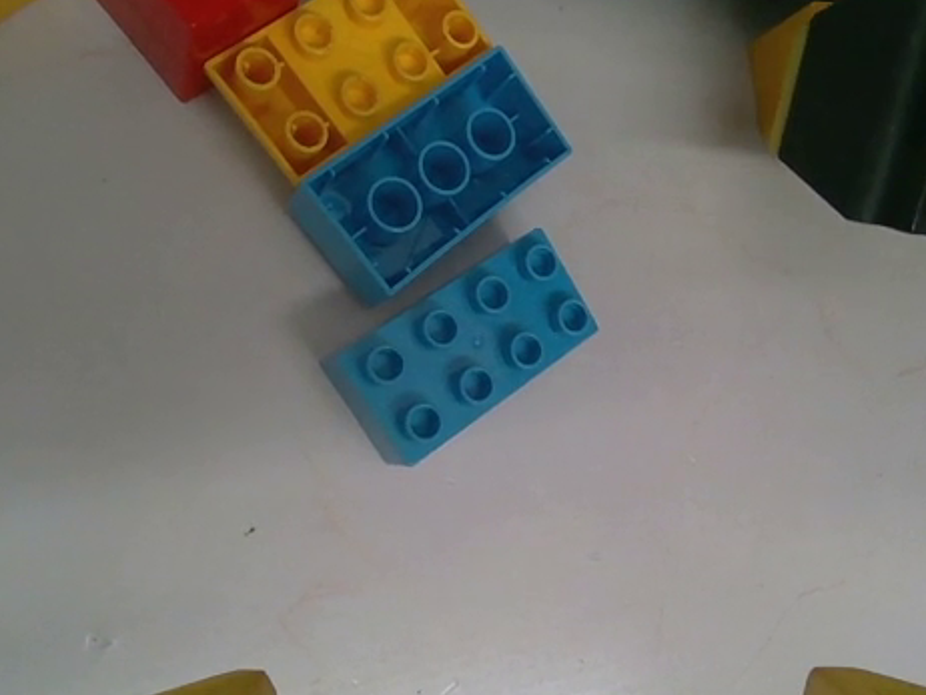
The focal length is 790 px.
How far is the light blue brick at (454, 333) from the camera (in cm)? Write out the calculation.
Physical size ≈ 3.1 cm
Endpoints: (430, 295), (499, 403)
Size in the image = √((499 - 430)² + (403 - 295)²) = 128 px
Depth = focal length · physical size / size in the image = 790 · 3.1 / 128 = 19.1 cm
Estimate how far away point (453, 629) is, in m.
0.210
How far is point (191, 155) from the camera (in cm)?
18.4
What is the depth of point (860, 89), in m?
0.190
